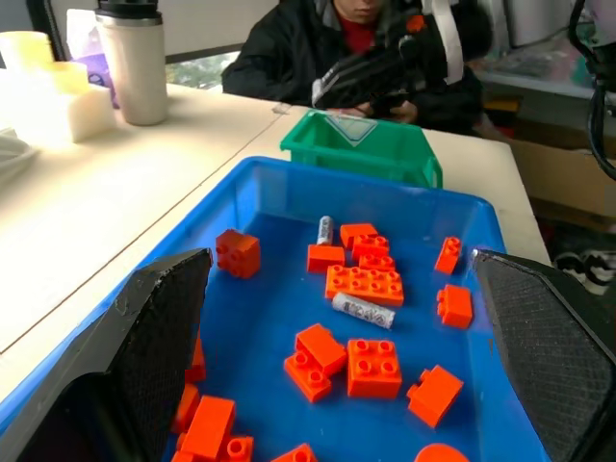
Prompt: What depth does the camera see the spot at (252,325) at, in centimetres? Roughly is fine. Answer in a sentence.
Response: Measured from the camera, the spot at (252,325) is 27 cm away.

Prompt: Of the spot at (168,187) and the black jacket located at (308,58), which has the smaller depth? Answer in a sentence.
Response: The spot at (168,187) and the black jacket located at (308,58) differ in depth, and the closer of them is the spot at (168,187).

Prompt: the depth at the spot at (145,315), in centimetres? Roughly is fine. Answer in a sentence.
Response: The spot at (145,315) sits 6 cm from the camera.

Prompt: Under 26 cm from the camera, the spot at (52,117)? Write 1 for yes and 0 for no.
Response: 0

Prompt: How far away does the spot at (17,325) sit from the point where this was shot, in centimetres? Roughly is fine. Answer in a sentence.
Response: The distance from the camera to the spot at (17,325) is 26 cm.

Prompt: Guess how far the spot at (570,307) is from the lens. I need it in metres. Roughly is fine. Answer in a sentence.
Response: From where the picture was taken, the spot at (570,307) is about 0.06 m away.

